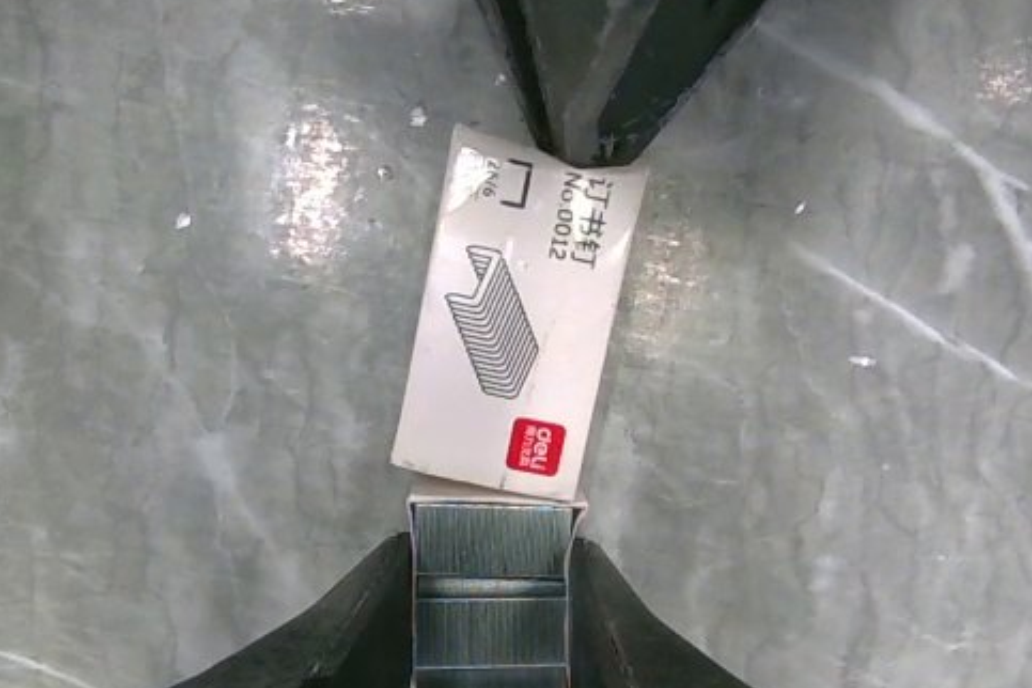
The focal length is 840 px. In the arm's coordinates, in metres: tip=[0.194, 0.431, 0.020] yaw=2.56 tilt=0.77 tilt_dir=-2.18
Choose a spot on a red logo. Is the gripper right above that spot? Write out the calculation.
Red logo: at (535, 443)
Going straight down, the gripper lands at: (489, 563)
Error right in the picture ≈ 0.008 m
Error up in the picture ≈ 0.022 m
Picture right, in the arm's axes = (cos(yaw), sin(yaw)) = (cos(2.56), sin(2.56)) = (-0.836, 0.549)
Picture up, in the arm's axes = (-sin(yaw), cos(yaw)) = (-0.549, -0.836)
Move = error right × picture right + error up × picture up = 0.008 × (-0.836, 0.549) + 0.022 × (-0.549, -0.836) = (-0.019, -0.014) m
Goal = tip + move = (0.194, 0.431) + (-0.019, -0.014) = (0.175, 0.417) m
Length of the move = √((-0.019)² + (-0.014)²) = 0.024 m
Lined up (within 0.02 m)? 0.024 ≥ 0.02, so no
